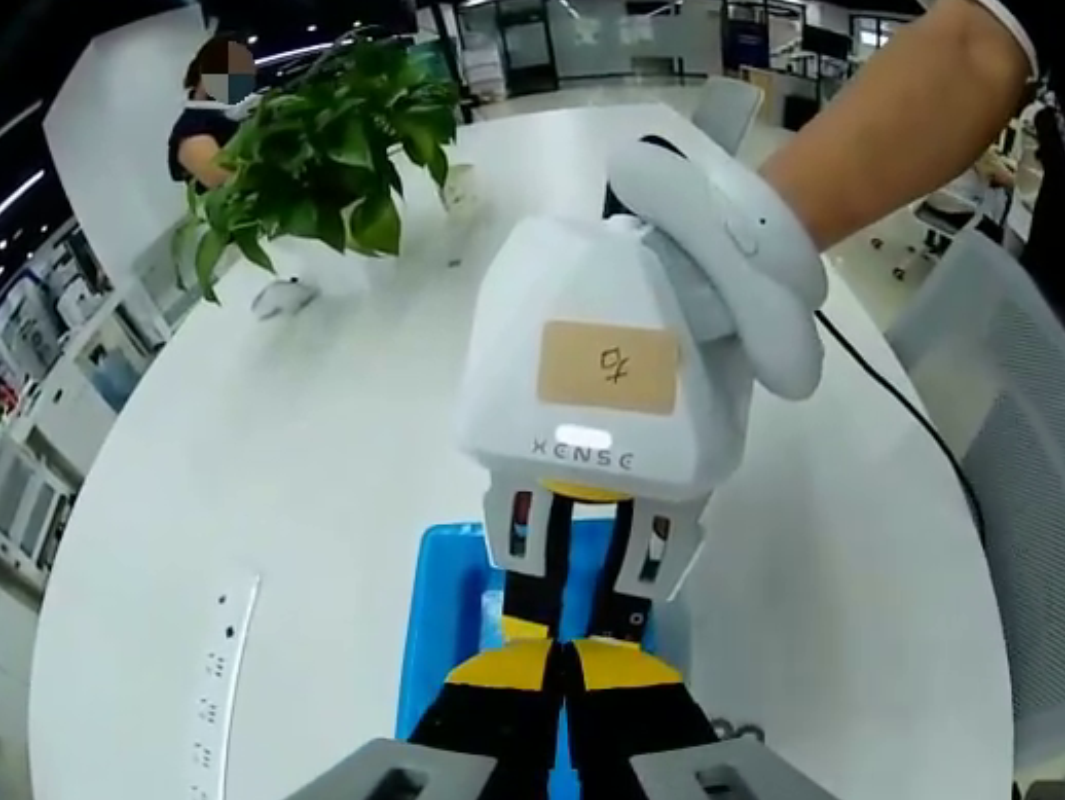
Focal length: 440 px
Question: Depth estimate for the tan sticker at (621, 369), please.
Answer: 0.079 m

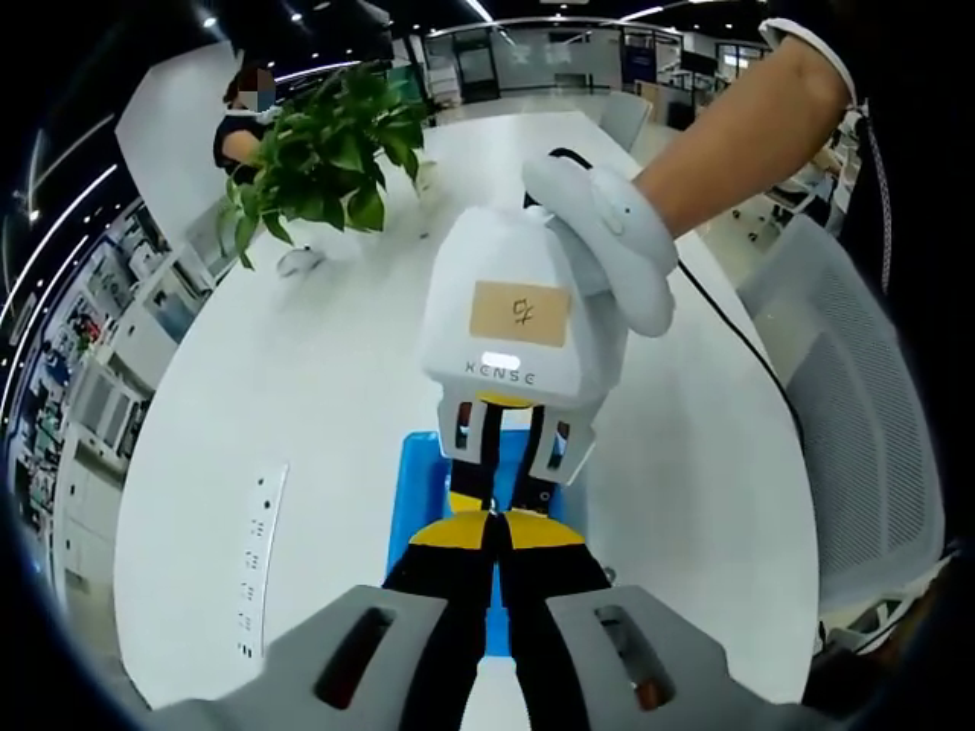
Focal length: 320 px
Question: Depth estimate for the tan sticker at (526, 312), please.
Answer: 0.084 m

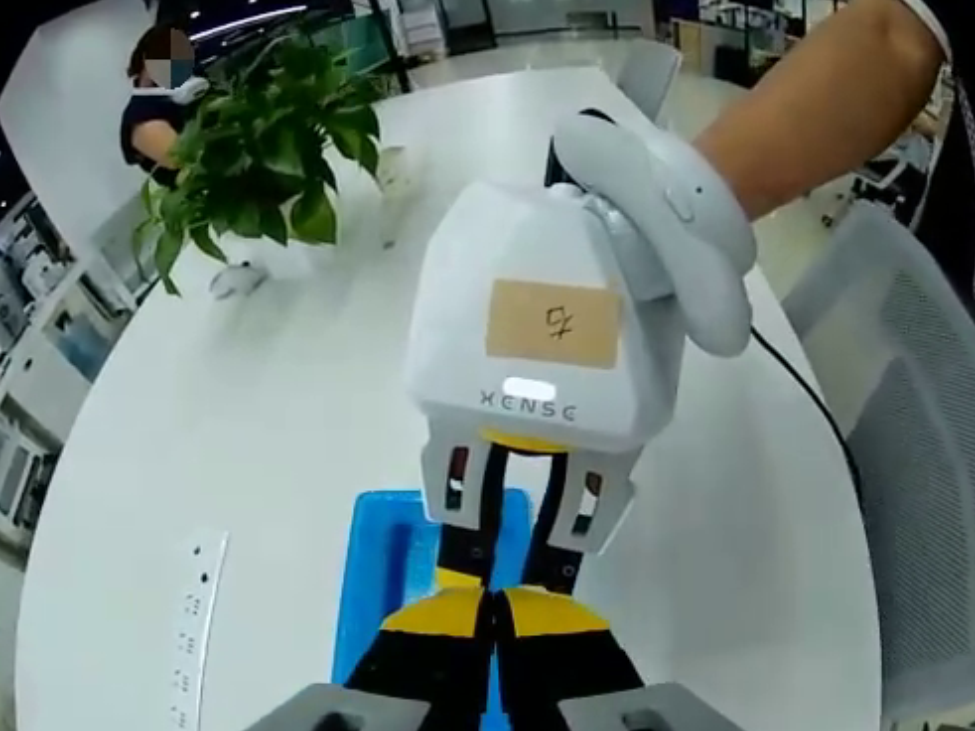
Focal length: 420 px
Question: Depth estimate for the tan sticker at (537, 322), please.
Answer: 0.082 m

